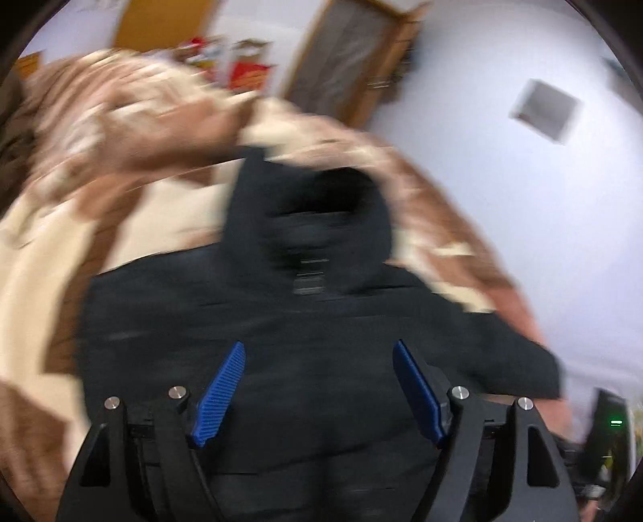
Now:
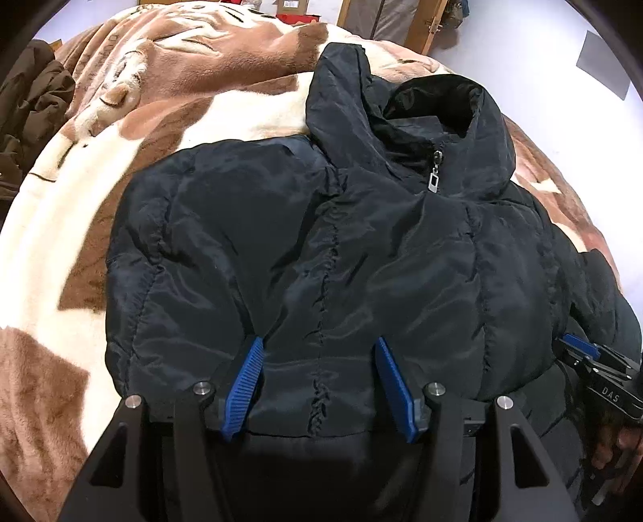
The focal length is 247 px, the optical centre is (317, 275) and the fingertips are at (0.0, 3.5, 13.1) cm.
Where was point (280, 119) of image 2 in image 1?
[201, 218]
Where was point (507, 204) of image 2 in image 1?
[380, 293]
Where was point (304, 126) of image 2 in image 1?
[220, 225]
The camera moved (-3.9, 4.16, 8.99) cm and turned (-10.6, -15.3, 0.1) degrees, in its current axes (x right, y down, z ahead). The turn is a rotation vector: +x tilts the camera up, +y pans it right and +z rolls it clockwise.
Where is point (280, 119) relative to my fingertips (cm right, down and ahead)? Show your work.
Same point in image 1: (201, 218)
Lens distortion: too large to triangulate
Depth ≈ 25.1 cm
Right of the camera ≈ -4.5 cm
Down from the camera ≈ -18.7 cm
From the fingertips = (right, down, depth) - fingertips = (-4.5, -18.7, 25.1) - (0.0, 3.5, 13.1) = (-4.5, -22.2, 12.0) cm
Between the fingers? no
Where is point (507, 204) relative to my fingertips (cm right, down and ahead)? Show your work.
Same point in image 1: (380, 293)
Lens distortion: too large to triangulate
Depth ≈ 19.5 cm
Right of the camera ≈ 20.0 cm
Down from the camera ≈ -7.5 cm
From the fingertips = (right, down, depth) - fingertips = (20.0, -7.5, 19.5) - (0.0, 3.5, 13.1) = (20.0, -11.0, 6.4) cm
Between the fingers? no
